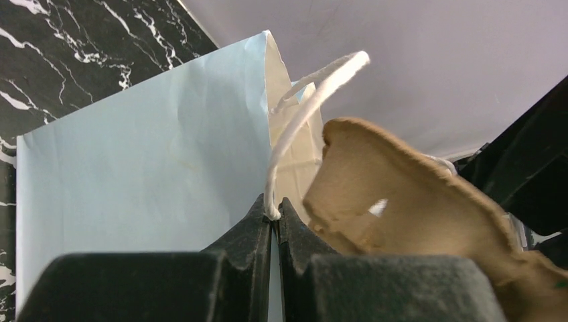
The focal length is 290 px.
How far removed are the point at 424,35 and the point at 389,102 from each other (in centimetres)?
15.9

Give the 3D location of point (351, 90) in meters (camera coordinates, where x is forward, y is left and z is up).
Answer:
(0.652, -0.163, 0.166)

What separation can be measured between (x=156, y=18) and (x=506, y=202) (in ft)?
1.756

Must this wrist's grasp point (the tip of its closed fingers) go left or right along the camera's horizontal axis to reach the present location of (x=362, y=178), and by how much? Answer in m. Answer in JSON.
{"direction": "right", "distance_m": 0.040}

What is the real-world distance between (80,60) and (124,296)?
17.10 inches

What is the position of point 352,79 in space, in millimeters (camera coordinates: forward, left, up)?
(632, -161, 184)

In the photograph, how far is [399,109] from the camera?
0.661 meters

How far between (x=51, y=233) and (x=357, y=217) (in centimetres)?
27.6

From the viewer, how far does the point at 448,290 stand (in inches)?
1.20

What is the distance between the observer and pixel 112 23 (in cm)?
41.5

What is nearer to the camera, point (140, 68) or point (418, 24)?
point (140, 68)

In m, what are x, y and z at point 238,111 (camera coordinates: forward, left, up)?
(0.170, 0.023, 0.031)

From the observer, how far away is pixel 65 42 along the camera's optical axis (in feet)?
1.163

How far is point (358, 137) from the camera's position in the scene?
0.132 metres

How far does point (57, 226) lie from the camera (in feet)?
0.850

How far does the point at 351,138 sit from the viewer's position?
5.28 inches

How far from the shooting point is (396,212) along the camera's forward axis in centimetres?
12.5

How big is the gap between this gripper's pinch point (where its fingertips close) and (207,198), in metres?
0.057

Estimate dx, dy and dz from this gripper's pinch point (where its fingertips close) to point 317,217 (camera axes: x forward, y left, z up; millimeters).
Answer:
(3, -23, -10)

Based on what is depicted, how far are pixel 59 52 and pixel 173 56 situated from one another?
174 mm

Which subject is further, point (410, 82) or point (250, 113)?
point (410, 82)

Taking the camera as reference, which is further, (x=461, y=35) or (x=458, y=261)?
(x=461, y=35)

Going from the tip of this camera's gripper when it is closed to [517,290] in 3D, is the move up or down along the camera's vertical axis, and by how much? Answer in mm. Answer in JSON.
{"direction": "down", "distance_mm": 31}

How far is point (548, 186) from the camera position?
0.164m

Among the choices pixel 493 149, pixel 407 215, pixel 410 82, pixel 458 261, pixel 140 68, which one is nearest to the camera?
pixel 458 261

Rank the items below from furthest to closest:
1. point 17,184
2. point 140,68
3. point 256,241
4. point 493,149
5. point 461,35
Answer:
point 461,35
point 140,68
point 17,184
point 493,149
point 256,241

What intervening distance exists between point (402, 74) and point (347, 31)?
14.9 cm
